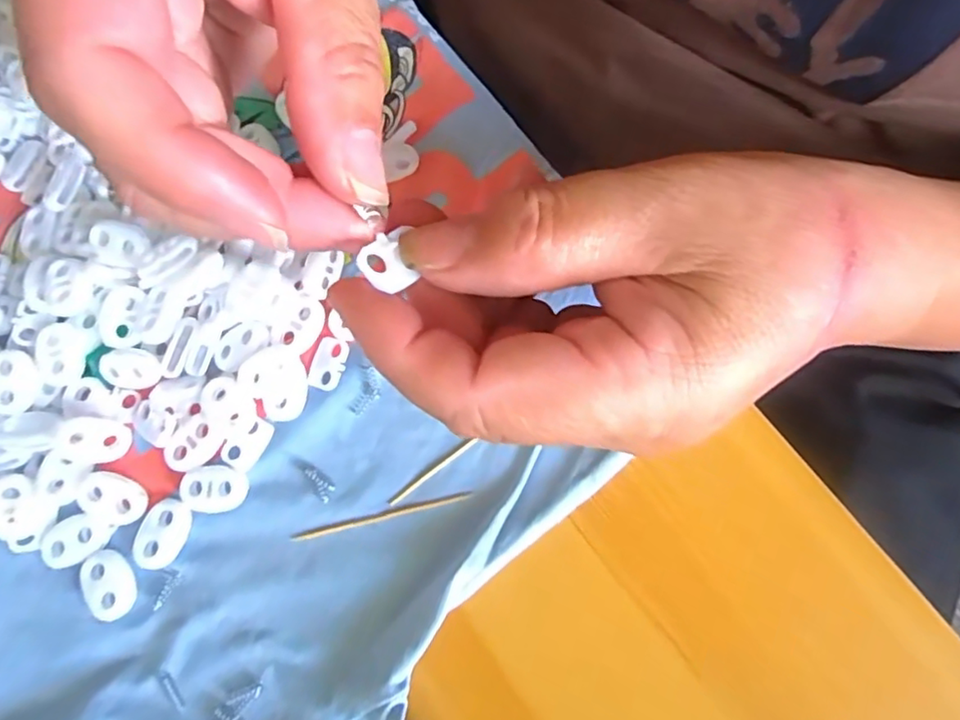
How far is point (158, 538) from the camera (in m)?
0.202
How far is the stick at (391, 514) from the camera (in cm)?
20.3
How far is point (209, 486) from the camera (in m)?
0.206
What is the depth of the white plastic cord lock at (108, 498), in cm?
20.8
